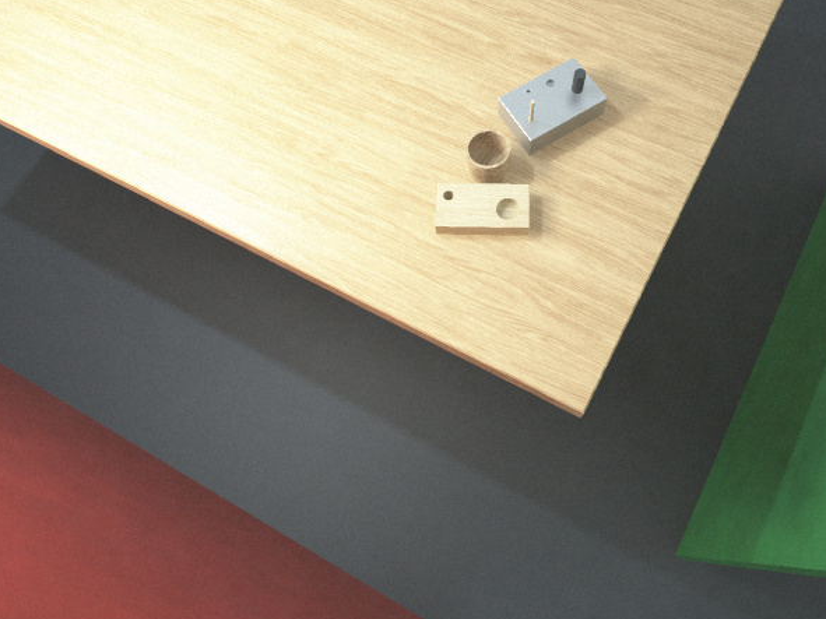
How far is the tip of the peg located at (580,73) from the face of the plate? 27 millimetres.
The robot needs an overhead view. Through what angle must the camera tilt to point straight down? 20 deg.
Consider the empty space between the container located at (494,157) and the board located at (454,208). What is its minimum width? 9 millimetres.
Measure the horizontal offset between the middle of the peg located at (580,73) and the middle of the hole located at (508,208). 171 millimetres.
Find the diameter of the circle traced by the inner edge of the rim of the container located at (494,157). 45 millimetres.
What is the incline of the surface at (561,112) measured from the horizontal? 1 deg.
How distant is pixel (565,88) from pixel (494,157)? 115 millimetres.
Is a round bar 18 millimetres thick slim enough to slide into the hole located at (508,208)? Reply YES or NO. YES.
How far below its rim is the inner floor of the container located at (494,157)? 30 millimetres.
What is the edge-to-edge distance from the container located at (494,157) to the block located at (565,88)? 23 millimetres.
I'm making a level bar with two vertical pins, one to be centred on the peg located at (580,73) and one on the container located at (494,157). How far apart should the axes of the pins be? 133 millimetres.
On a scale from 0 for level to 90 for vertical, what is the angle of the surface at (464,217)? 0 deg.
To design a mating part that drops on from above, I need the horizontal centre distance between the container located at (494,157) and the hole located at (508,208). 71 millimetres.
